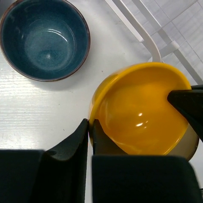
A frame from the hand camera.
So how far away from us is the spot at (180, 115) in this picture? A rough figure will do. Looks like 182 millimeters.
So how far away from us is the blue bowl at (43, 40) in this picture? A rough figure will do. Looks like 312 millimeters.
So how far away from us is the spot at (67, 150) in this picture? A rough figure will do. Looks like 79 millimeters.
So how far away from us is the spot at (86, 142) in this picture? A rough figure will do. Looks like 95 millimeters.
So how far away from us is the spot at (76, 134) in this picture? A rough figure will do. Looks like 104 millimeters.
